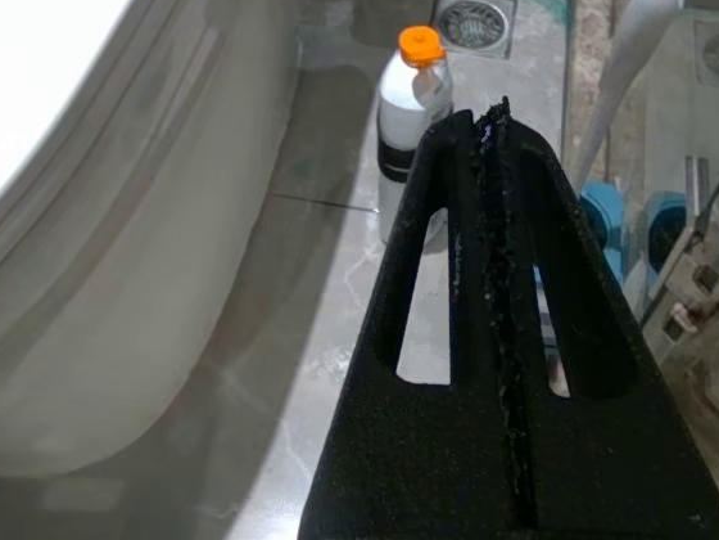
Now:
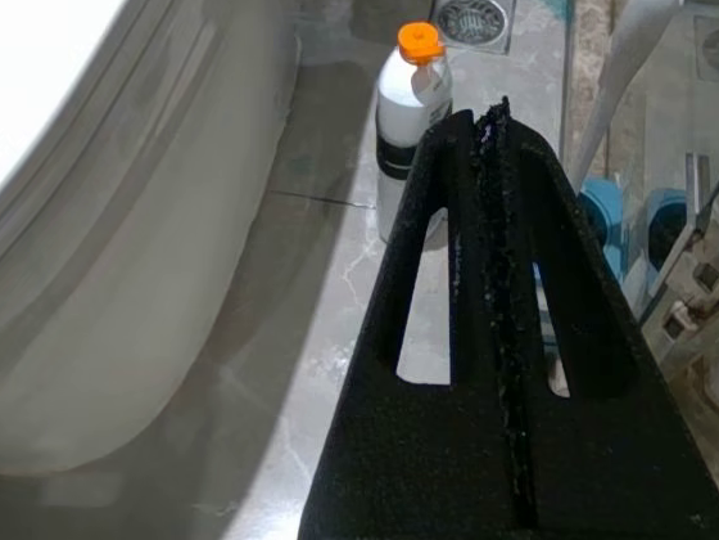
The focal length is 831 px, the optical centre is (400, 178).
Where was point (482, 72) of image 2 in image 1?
[482, 76]
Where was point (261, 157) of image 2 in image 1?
[262, 161]
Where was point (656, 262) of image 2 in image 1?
[656, 265]
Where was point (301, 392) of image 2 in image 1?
[302, 395]
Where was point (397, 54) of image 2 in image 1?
[398, 58]
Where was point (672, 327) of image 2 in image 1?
[672, 329]
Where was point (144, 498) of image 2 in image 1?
[145, 500]
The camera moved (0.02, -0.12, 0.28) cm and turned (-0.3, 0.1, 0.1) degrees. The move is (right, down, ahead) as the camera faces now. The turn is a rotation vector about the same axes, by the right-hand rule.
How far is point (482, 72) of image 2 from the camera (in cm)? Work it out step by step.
In image 1: (482, 76)
Lens distortion: small
With the camera's turn undone = (482, 76) rotated by (0.3, -0.1, -0.1) degrees = (480, 71)
Disparity in x = 480 − 482 = -2 px, too small to triangulate
Depth ≈ 94.9 cm
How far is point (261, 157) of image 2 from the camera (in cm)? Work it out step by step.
In image 1: (262, 161)
Lens distortion: small
With the camera's turn undone = (262, 161) rotated by (0.3, -0.1, -0.1) degrees = (260, 157)
Disparity in x = 260 − 261 = -1 px, too small to triangulate
Depth ≈ 86.5 cm
